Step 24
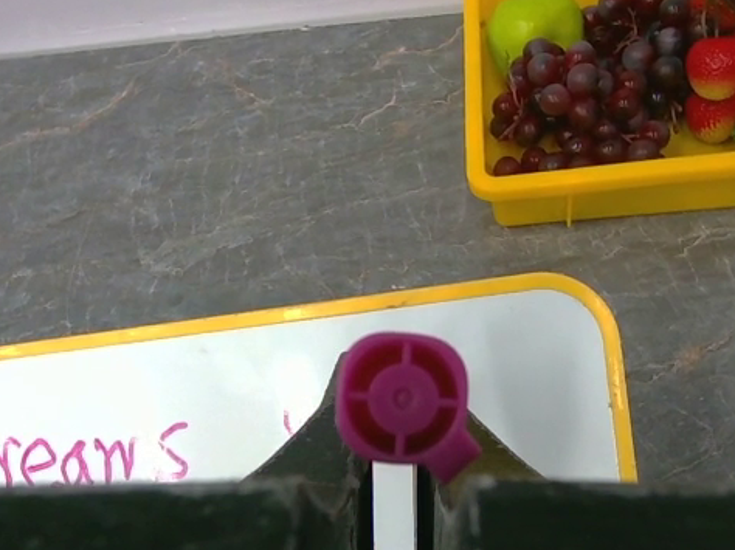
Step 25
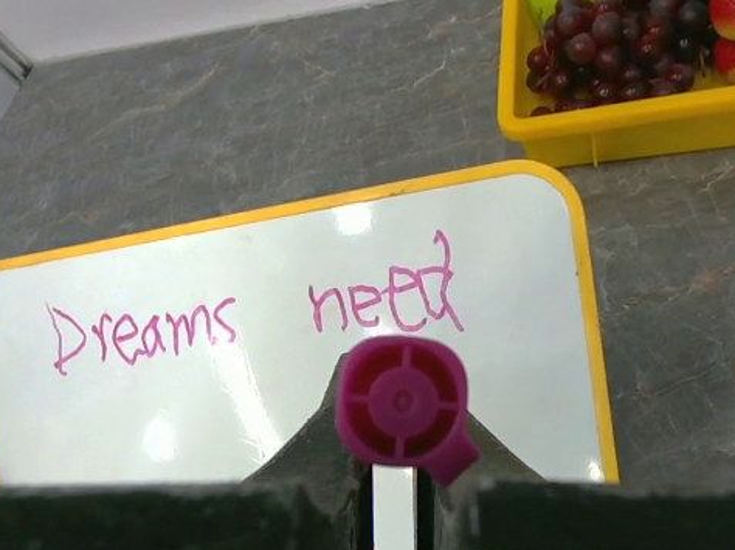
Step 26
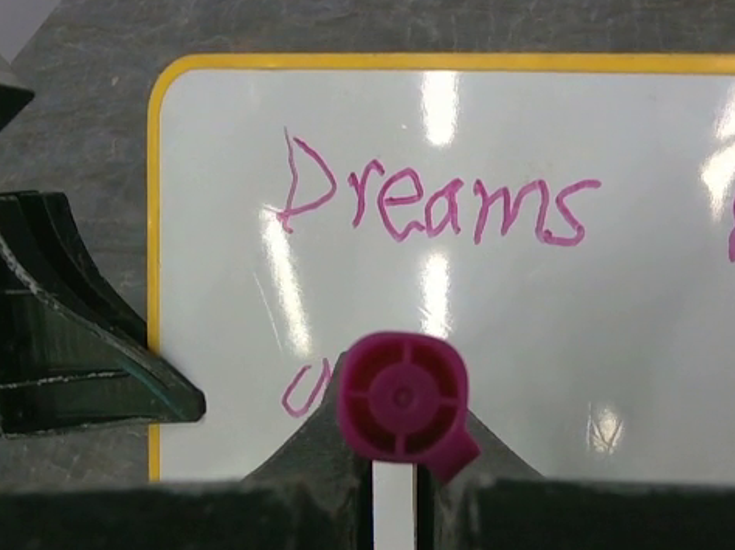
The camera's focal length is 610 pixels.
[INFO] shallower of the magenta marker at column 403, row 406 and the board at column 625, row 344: The magenta marker
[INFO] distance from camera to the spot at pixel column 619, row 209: 19.0 cm
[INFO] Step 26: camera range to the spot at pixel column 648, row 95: 18.3 cm
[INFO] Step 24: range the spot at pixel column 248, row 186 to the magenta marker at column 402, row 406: 45.9 cm
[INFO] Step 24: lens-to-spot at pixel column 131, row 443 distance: 23.9 cm
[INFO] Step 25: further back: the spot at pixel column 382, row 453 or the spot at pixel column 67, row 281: The spot at pixel column 67, row 281
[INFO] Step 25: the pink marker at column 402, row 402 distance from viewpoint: 6.7 cm
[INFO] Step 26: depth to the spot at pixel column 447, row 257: 21.6 cm
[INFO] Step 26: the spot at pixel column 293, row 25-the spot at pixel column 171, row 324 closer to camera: The spot at pixel column 171, row 324
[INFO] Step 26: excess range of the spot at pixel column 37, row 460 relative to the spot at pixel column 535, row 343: 19.2 cm
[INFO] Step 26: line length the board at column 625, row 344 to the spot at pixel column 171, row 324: 19.0 cm
